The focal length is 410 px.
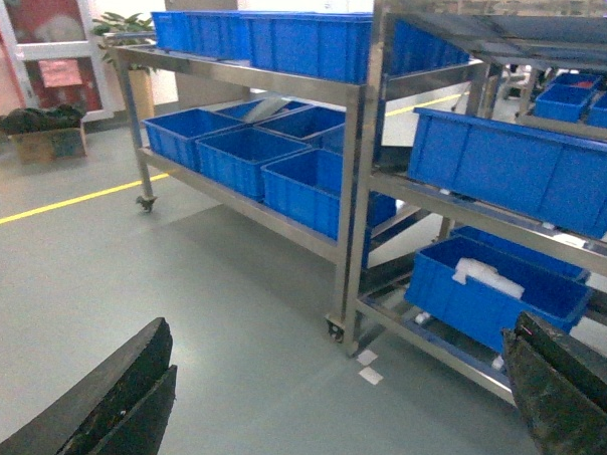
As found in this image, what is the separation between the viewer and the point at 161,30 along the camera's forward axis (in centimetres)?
193.6

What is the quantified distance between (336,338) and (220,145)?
40.22 inches

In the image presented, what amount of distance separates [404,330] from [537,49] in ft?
2.65

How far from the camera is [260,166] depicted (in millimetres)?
1538

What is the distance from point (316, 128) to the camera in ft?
7.66

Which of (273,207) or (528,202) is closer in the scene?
(528,202)

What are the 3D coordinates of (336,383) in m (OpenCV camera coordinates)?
(0.105, 0.506, 1.299)

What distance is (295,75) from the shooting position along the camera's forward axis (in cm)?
117.6

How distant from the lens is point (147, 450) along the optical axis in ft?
0.29

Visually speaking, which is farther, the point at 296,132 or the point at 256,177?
the point at 296,132

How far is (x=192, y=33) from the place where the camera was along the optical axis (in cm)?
175.7

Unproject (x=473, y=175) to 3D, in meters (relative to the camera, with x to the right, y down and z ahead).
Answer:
(0.385, -0.118, 0.919)

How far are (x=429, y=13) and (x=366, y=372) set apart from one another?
1048 millimetres

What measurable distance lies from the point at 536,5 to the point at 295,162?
1.03 meters

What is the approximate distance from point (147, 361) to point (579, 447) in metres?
0.09

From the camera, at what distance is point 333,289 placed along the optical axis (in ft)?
5.62

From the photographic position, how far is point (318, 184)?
174.4 cm

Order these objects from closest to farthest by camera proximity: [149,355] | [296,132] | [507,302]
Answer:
1. [149,355]
2. [507,302]
3. [296,132]

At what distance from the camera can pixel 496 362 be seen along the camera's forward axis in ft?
3.40

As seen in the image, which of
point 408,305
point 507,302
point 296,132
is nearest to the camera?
point 507,302

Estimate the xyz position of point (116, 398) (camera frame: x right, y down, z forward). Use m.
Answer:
(-0.036, 0.033, 0.077)

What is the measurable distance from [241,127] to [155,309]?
36.28 inches

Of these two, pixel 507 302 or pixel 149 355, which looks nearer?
pixel 149 355
